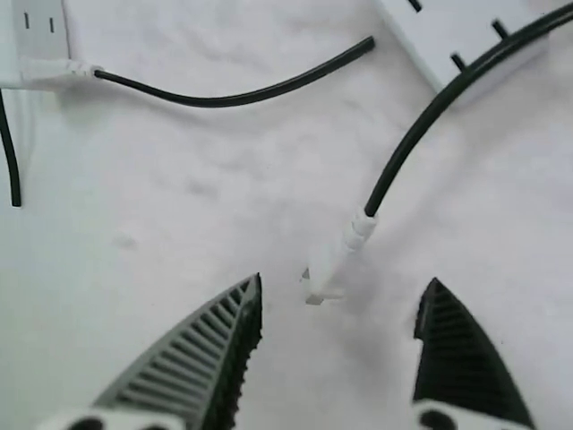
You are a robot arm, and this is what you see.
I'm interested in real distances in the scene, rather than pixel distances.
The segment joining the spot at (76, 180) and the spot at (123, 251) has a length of 5.3 centimeters.
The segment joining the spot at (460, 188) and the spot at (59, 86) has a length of 18.7 centimeters.
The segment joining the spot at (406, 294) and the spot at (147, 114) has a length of 14.9 centimeters.
